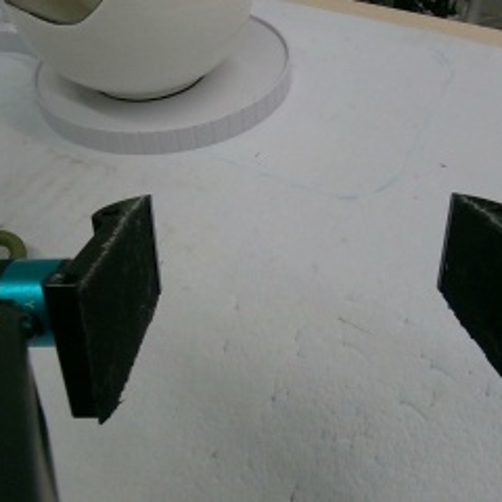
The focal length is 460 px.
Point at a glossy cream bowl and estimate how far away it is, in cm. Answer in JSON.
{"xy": [134, 49], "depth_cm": 22.0}
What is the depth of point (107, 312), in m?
0.082
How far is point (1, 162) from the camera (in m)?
0.255
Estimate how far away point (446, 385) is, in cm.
16.4
